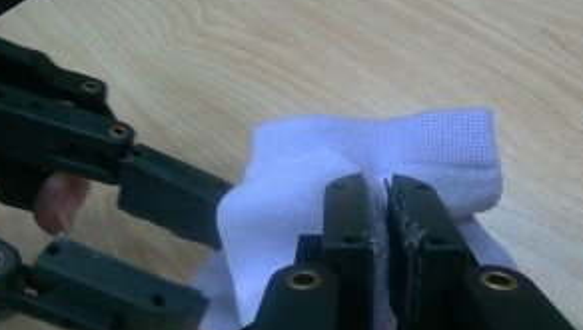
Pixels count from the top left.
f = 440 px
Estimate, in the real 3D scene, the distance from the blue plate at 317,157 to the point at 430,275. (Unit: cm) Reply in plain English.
I don't see the blue plate anywhere in the frame.
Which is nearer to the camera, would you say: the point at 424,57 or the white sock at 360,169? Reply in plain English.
Of the point at 424,57 and the white sock at 360,169, the one in front from the camera's view is the white sock at 360,169.
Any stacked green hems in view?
No
